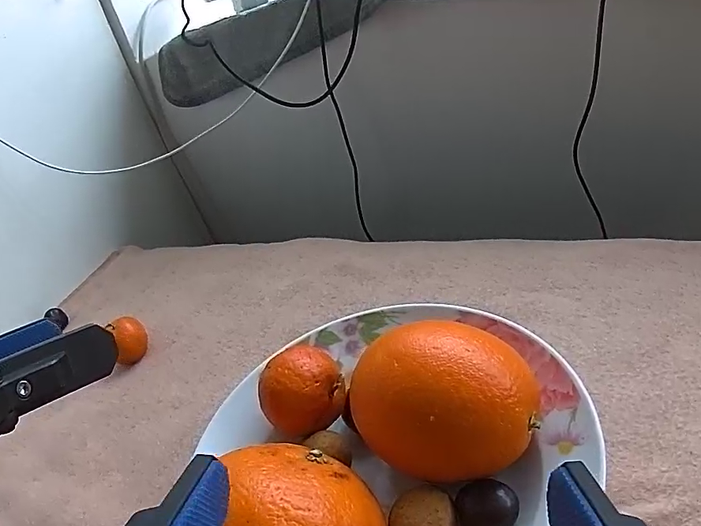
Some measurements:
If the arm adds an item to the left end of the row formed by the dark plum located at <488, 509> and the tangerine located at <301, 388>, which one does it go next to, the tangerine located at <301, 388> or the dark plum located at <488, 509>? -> the tangerine
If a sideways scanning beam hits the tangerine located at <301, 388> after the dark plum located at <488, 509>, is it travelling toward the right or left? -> left
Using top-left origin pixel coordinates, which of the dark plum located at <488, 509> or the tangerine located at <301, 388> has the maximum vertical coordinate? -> the dark plum
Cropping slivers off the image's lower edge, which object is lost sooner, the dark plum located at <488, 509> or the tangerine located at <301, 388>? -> the dark plum
